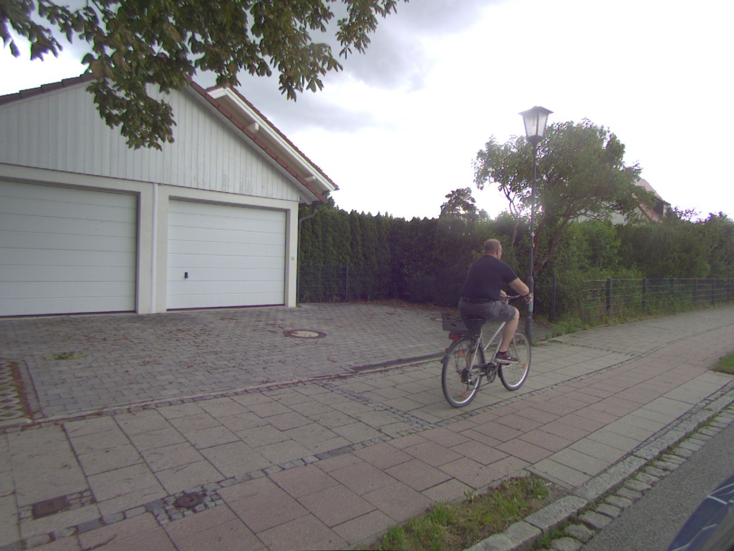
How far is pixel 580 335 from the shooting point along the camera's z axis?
9.26 metres

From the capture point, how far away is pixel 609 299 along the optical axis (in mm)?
12458

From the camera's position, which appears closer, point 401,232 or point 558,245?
point 558,245

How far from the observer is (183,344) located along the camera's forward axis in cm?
651

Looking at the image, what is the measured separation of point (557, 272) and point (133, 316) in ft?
30.6

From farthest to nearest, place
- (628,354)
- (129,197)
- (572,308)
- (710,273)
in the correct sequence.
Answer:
(710,273) → (572,308) → (129,197) → (628,354)

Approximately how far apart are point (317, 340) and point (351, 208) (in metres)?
7.57

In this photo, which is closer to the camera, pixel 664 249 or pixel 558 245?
pixel 558 245

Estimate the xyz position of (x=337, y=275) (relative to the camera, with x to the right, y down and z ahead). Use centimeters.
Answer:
(-88, 1, 1374)

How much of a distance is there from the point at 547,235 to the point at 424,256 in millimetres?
3624

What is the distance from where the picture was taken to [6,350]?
18.1 ft

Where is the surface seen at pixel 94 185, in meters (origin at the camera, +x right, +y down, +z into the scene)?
(-4.99, -1.58, 8.20)

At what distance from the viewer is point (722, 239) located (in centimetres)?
2038

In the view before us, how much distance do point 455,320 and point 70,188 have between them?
7.37 meters

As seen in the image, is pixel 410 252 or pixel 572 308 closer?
pixel 572 308

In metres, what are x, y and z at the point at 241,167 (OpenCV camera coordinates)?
(-2.78, -2.30, 10.01)

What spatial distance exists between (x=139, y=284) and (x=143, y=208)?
4.67 ft

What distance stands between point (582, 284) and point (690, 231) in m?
9.68

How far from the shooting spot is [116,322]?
770cm

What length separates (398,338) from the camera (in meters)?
8.10

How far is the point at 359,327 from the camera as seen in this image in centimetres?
893

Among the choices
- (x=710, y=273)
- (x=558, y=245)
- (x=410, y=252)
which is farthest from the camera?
(x=710, y=273)

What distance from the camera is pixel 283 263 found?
1101cm
